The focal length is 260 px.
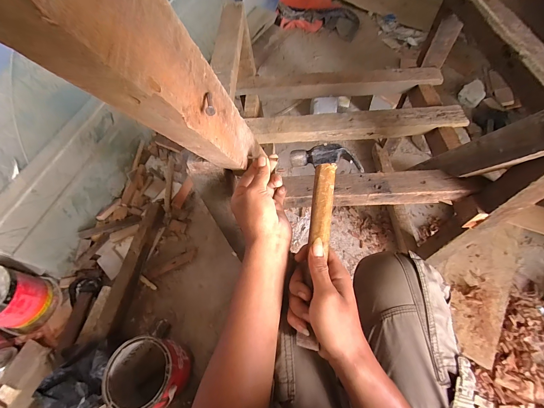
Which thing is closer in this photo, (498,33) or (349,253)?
(498,33)

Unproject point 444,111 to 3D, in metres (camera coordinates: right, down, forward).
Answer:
(0.415, -0.220, 0.619)

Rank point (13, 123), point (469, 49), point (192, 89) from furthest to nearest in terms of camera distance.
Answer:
point (469, 49) → point (13, 123) → point (192, 89)

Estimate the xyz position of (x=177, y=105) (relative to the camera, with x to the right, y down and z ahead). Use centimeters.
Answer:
(-6.1, -6.4, 16.8)

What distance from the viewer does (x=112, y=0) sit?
0.356 ft

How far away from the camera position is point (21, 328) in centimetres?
76.5

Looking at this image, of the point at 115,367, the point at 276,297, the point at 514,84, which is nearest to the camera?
the point at 276,297

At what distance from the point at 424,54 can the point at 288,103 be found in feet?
2.02

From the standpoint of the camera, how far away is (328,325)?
0.27 metres

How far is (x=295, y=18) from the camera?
1526mm

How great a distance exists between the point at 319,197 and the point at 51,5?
282mm

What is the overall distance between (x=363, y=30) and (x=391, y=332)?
65.47 inches

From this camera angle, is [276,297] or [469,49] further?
[469,49]

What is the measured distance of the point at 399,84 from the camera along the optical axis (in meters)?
0.68

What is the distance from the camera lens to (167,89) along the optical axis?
15.5 cm

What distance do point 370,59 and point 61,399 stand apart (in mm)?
1728

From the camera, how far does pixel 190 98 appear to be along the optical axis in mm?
185

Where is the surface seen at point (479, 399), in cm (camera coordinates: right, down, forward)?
(50.7, 47.7, 63.0)

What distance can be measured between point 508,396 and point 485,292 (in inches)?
9.44

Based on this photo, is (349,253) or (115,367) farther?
(349,253)

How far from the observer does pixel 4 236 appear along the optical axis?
0.75 metres

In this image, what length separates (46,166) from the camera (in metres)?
0.85

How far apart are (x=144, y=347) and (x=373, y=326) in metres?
0.63
